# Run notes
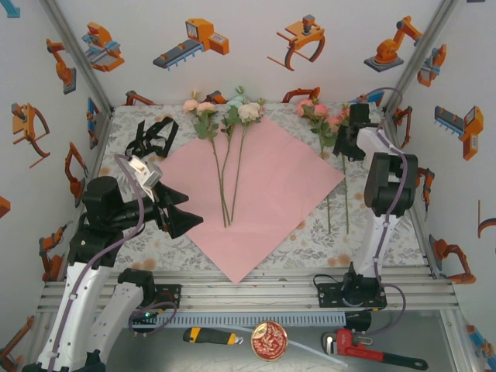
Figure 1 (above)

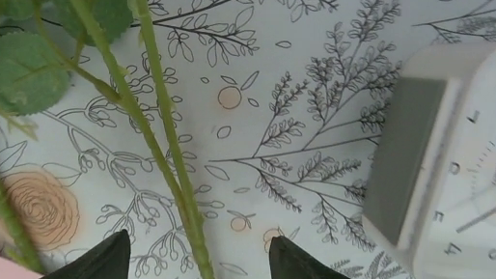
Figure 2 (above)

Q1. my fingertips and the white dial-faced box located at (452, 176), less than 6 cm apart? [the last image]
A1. No

